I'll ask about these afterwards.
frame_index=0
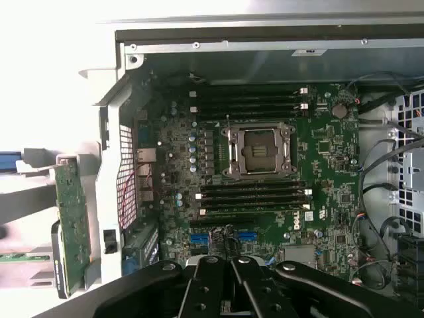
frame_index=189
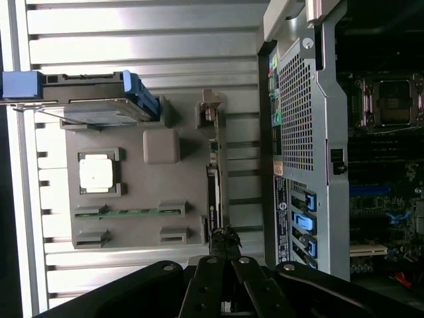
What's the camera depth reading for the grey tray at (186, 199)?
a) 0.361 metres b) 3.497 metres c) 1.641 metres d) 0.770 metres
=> a
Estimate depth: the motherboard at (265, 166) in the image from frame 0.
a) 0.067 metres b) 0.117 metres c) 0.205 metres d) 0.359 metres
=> d
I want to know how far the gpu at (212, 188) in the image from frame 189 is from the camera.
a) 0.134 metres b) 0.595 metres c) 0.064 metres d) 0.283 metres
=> d
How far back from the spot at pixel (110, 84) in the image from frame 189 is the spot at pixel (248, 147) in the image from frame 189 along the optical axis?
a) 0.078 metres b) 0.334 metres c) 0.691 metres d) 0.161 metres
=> d
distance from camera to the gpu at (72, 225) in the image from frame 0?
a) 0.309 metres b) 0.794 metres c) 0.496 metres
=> a
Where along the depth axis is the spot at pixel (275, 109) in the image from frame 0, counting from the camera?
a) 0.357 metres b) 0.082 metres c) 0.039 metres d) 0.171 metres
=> a
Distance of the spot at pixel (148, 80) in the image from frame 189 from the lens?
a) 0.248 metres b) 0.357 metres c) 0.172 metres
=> b
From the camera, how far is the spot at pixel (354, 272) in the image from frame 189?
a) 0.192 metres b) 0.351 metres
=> b
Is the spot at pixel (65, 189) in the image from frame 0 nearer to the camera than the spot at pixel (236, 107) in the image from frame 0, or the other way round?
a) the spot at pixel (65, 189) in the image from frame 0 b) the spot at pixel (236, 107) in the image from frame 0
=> a
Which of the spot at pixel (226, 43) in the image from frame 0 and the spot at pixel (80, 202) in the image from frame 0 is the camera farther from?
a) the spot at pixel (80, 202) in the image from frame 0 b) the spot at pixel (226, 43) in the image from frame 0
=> a
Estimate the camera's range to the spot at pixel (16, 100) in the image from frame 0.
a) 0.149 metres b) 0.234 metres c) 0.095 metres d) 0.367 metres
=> d
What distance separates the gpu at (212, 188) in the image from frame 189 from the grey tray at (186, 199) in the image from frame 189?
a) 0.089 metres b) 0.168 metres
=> a
